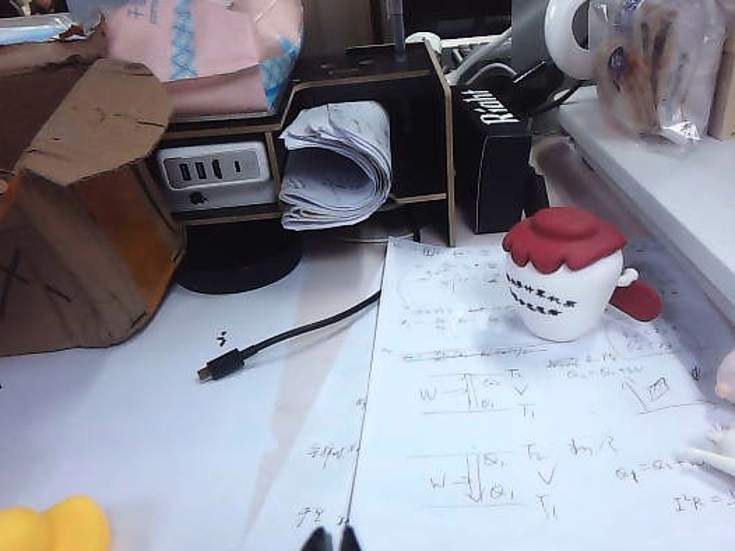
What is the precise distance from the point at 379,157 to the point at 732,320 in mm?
236

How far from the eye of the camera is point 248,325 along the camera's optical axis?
1.400 feet

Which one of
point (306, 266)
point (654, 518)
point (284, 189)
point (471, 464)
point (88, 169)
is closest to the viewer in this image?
point (654, 518)

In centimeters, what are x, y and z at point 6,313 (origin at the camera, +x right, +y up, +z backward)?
(-22.0, -2.4, -40.0)

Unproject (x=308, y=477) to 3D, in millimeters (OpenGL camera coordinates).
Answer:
(-28, -96, -301)

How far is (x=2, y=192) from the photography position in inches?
12.10

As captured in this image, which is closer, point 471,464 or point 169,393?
point 471,464

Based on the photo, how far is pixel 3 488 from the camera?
0.317 metres

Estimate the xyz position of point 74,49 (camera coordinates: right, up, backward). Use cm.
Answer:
(-17.8, 13.7, -40.1)

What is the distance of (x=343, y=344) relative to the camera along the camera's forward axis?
396mm

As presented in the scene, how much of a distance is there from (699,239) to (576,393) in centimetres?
11.5

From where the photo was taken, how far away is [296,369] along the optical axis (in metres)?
0.377

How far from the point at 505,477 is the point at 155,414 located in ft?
0.631

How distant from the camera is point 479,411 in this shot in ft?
1.076

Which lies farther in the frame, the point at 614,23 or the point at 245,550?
the point at 614,23

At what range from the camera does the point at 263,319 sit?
0.432 m

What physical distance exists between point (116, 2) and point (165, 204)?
0.221 meters

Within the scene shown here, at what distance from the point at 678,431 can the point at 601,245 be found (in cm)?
10.3

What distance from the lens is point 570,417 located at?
318 millimetres

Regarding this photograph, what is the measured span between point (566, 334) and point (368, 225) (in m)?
0.224

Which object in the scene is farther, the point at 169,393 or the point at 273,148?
the point at 273,148

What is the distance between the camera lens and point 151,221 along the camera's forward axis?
44.0cm

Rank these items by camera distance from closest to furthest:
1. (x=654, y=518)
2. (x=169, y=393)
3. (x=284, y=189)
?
1. (x=654, y=518)
2. (x=169, y=393)
3. (x=284, y=189)
